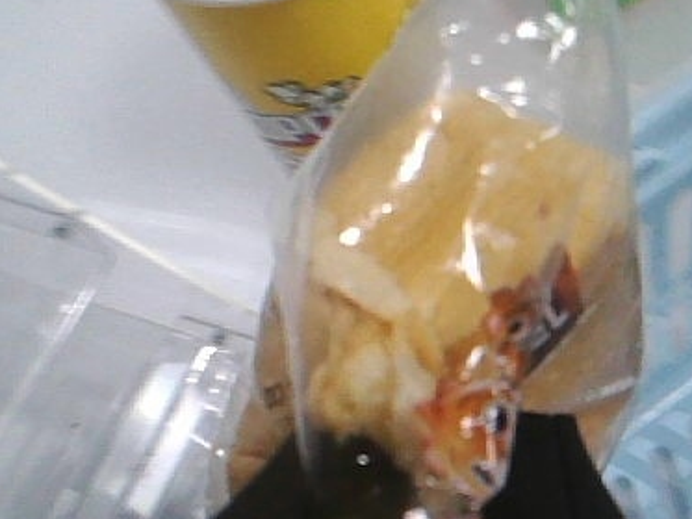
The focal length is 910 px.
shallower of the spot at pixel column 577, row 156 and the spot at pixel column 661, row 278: the spot at pixel column 577, row 156
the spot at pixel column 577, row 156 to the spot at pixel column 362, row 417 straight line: 4.4 centimetres
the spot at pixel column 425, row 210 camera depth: 10.3 centimetres
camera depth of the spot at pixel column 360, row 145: 11.2 centimetres
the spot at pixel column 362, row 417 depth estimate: 9.3 centimetres
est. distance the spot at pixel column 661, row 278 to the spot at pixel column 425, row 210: 23.1 centimetres
